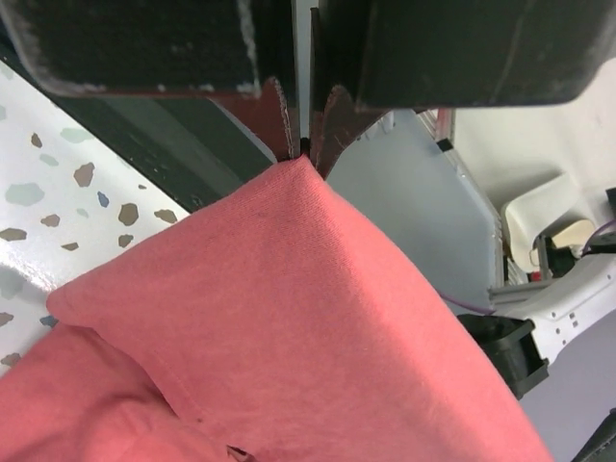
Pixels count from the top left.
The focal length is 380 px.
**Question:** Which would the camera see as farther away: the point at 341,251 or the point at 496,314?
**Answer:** point at 496,314

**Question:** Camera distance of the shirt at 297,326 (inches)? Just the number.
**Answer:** 6.2

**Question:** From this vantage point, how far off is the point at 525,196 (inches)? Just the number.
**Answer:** 116.9

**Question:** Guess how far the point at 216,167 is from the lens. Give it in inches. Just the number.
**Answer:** 13.9

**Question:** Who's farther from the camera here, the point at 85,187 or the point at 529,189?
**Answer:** point at 529,189

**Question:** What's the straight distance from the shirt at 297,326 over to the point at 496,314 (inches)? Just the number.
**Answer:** 15.4

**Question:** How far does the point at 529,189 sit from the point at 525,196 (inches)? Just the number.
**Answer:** 3.0

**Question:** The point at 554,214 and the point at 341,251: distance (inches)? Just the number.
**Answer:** 142.3

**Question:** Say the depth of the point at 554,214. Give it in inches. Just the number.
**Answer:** 121.3

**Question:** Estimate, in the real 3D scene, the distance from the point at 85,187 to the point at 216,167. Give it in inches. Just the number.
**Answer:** 4.6

